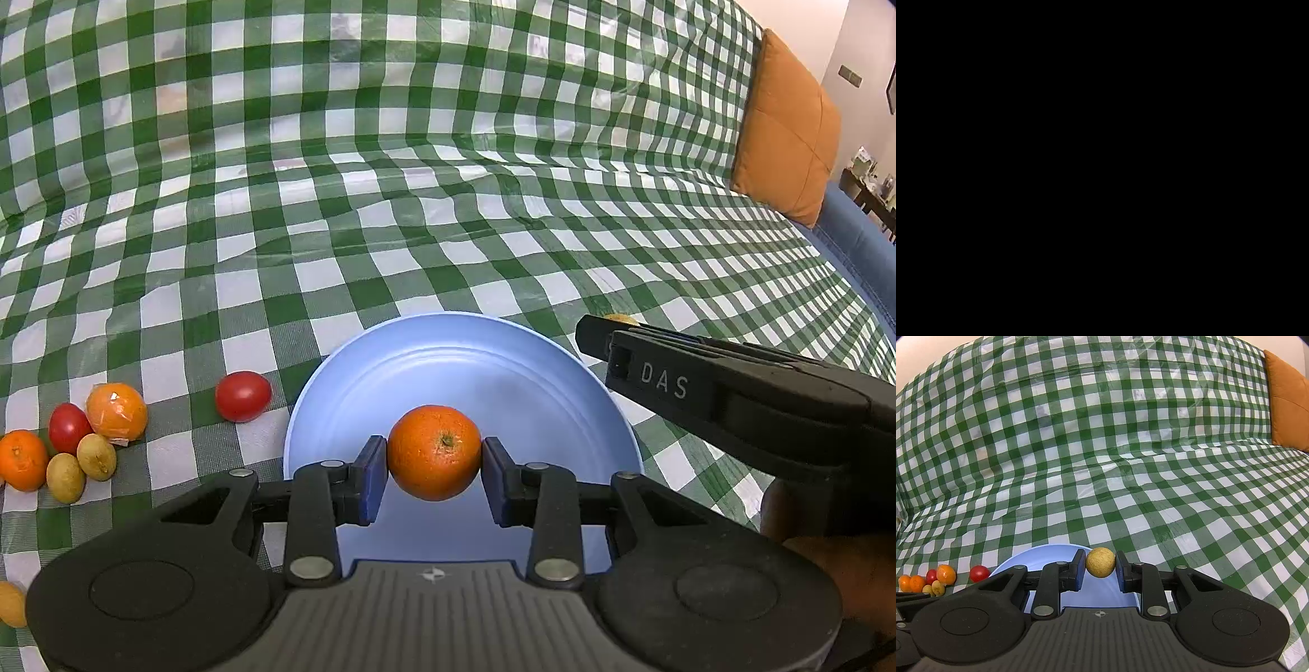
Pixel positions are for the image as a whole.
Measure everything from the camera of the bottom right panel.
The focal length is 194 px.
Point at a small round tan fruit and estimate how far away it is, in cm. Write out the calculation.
Position in the image: (1101, 562)
Edges: (1100, 547), (1100, 578)
Size in pixels = 578 - 547 = 31 px
Real size ≈ 2.1 cm
Depth = focal length × real size / size in pixels = 194 × 2.1 / 31 = 13.1 cm
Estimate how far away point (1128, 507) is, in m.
0.324
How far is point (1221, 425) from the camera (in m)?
0.477
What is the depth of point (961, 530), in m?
0.322
